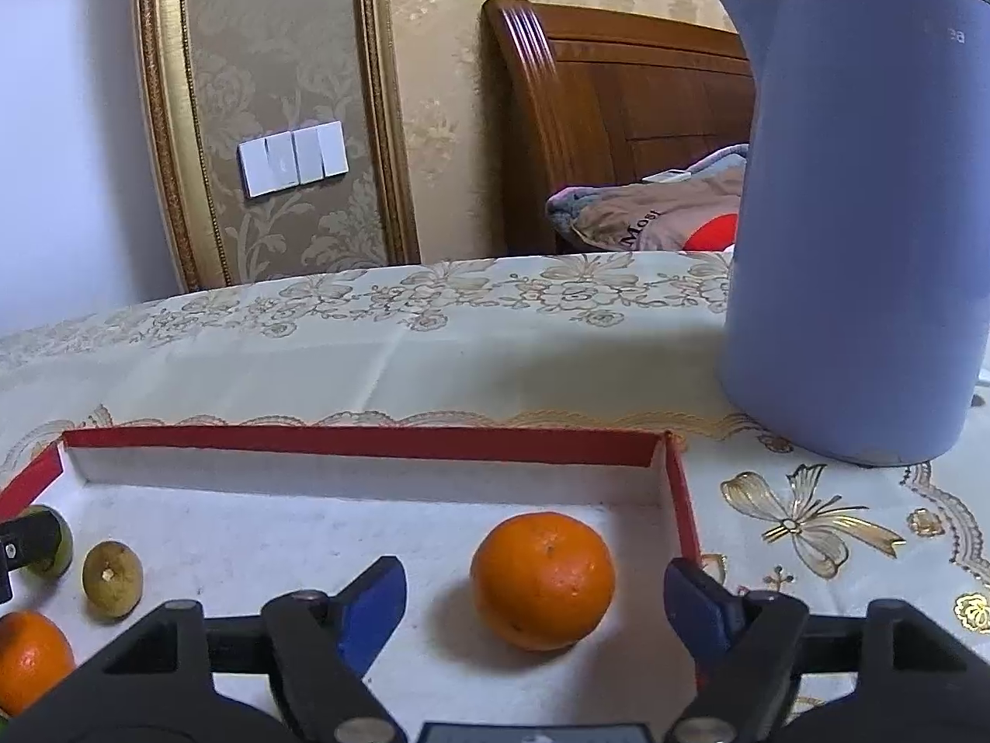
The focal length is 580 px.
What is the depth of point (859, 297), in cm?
21.4
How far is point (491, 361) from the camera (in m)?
0.340
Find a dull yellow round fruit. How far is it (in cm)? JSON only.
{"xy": [109, 570], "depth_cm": 17.6}
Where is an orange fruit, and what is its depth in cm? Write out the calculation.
Location: (540, 573)
Edges: (474, 592), (613, 570)
Size in pixels = √((613 - 474)² + (592 - 570)²) = 141 px
Actual size ≈ 4.2 cm
Distance from the camera = focal length · actual size / size in pixels = 580 · 4.2 / 141 = 17.3 cm
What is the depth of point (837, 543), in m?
0.200
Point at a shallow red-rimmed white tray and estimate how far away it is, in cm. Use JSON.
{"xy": [238, 517], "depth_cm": 23.1}
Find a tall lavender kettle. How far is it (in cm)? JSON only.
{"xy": [872, 282], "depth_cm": 20.9}
